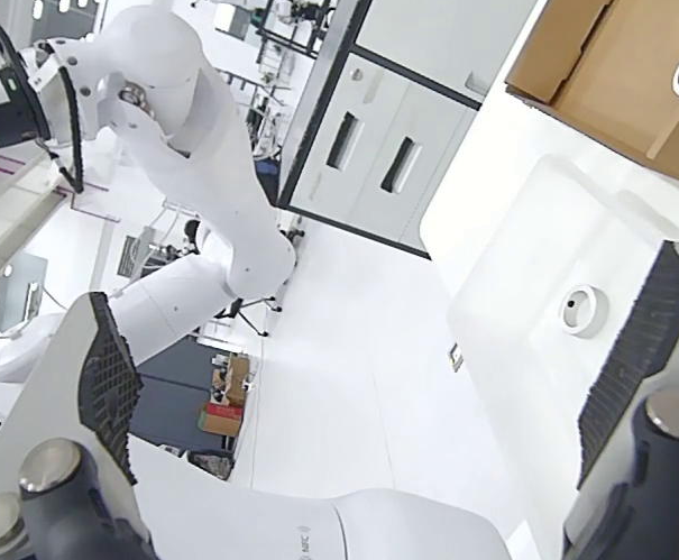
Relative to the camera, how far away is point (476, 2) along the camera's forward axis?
1023 millimetres

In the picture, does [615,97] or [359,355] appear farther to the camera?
[359,355]

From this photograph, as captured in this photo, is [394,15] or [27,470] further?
[394,15]

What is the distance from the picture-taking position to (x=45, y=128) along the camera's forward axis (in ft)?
1.413

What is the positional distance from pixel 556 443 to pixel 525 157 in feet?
1.225

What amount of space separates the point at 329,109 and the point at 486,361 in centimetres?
73.4

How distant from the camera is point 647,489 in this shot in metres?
0.064

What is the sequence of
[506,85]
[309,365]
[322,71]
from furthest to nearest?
1. [309,365]
2. [322,71]
3. [506,85]

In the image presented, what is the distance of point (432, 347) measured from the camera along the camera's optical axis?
249.7cm

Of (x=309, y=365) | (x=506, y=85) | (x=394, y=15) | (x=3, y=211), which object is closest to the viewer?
(x=506, y=85)

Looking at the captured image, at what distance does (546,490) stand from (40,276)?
22.005 ft

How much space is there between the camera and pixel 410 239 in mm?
1320

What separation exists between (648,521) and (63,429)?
8.4 centimetres

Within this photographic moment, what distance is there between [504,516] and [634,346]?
71.80 inches

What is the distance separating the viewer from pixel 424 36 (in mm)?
1045

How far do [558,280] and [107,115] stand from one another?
0.448 meters

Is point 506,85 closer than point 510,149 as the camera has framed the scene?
Yes

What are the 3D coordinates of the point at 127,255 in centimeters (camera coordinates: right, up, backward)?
(-238.4, 25.1, -615.3)

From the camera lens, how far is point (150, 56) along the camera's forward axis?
0.434m

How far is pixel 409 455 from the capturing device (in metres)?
2.414

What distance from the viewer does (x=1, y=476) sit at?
0.271 ft

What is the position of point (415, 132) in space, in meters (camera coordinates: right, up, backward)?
(0.153, 0.320, -1.173)

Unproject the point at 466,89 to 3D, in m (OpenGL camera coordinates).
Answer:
(0.257, 0.404, -1.119)
